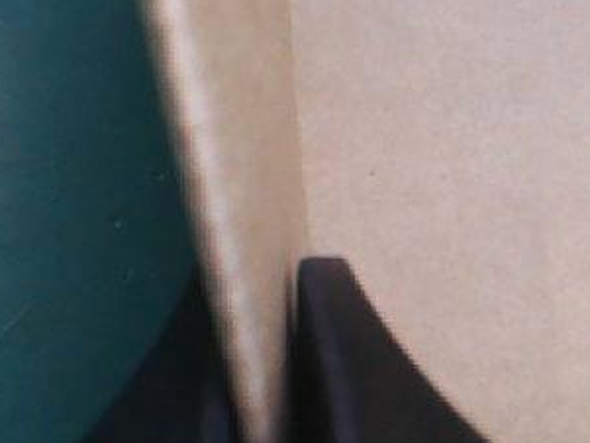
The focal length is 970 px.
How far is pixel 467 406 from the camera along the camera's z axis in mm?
206

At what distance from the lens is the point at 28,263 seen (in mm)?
201

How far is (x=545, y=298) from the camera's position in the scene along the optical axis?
0.20m

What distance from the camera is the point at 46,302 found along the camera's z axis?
0.20 metres

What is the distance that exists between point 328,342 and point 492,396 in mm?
119

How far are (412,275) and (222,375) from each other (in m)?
0.11

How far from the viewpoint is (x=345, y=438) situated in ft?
0.27

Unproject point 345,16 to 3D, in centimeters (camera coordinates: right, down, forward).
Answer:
(1.0, -3.9, 18.1)

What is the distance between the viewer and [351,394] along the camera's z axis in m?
0.09

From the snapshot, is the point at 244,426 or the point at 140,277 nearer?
the point at 244,426

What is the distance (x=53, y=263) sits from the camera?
0.661 feet

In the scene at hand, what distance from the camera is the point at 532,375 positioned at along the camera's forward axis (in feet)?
0.68

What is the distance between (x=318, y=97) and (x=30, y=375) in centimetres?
8.6

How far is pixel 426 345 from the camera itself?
0.20 metres

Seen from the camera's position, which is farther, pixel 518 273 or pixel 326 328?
pixel 518 273

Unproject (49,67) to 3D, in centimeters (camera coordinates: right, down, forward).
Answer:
(-4.8, -3.0, 18.6)

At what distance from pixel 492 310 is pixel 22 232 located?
0.316 feet

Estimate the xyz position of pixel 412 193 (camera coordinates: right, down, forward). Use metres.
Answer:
(0.023, -0.006, 0.193)

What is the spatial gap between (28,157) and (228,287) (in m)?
0.11

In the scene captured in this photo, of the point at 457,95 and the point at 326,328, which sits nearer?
the point at 326,328
